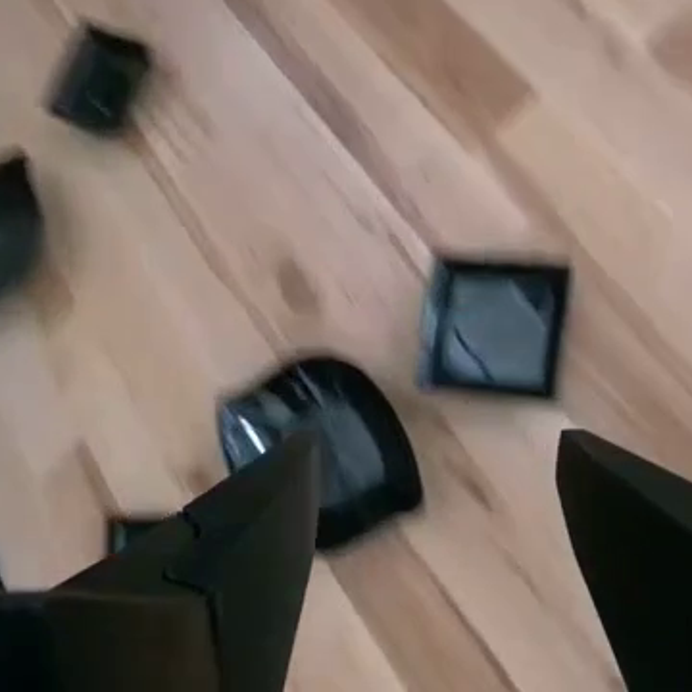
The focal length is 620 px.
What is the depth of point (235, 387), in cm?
33.0
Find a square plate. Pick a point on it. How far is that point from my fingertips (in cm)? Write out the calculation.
Where the fingertips would meet: at (449, 452), depth ≈ 10.9 cm
Square plate: at (494, 329), depth ≈ 27.5 cm
Forward = object depth − fingertip depth = 27.5 − 10.9 = 16.6 cm
Right of the fingertips ≈ 3.6 cm
Down from the fingertips ≈ -2.6 cm
Distance = √(forward² + right² + down²) = √(16.6² + 3.6² + (-2.6)²) = 17.2 cm
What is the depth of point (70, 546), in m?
0.351
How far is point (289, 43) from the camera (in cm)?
35.0
